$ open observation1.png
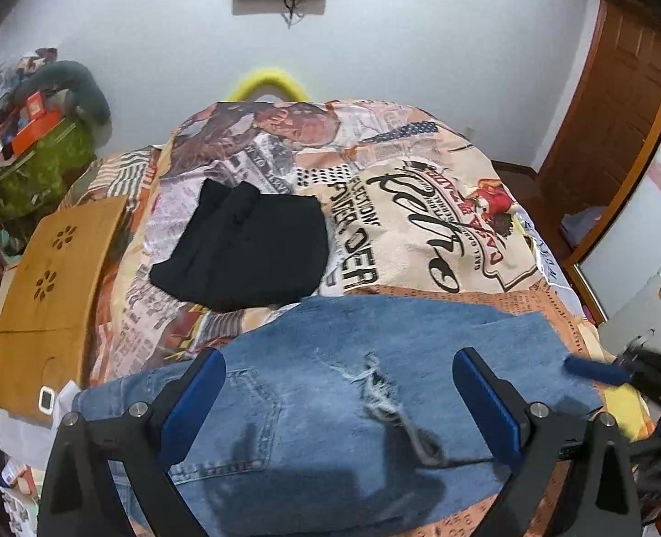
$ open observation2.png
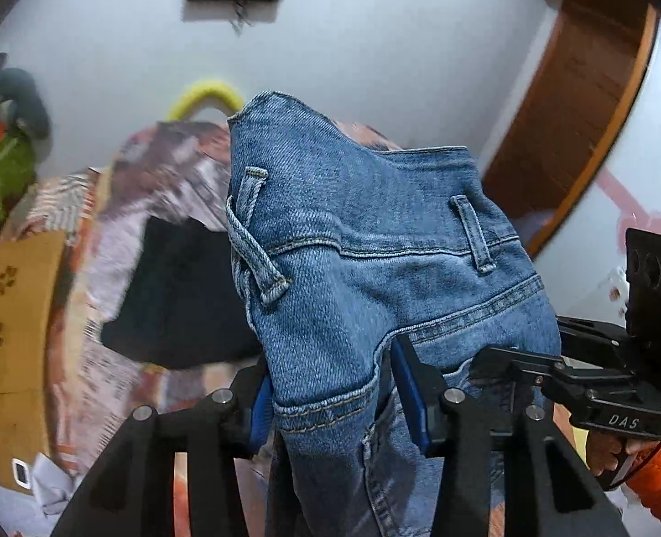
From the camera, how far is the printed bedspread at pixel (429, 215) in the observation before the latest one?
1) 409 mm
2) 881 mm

1

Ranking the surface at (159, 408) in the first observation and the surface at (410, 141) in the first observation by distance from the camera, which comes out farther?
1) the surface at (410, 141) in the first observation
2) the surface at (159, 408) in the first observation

1

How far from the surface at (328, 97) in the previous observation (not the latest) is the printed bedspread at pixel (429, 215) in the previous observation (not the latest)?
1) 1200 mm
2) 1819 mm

1

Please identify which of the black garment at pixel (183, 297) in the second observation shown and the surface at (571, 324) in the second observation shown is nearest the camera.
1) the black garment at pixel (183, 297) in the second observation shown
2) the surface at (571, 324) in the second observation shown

2

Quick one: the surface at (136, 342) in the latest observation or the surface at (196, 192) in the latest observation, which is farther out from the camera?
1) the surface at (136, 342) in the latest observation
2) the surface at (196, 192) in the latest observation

2

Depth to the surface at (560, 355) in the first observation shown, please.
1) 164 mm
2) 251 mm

2

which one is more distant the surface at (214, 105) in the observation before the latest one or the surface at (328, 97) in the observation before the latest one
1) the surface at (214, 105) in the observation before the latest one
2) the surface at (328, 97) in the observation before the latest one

2

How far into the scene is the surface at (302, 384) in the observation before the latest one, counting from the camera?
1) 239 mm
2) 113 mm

1

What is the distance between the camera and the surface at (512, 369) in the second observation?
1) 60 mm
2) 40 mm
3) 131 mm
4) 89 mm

3

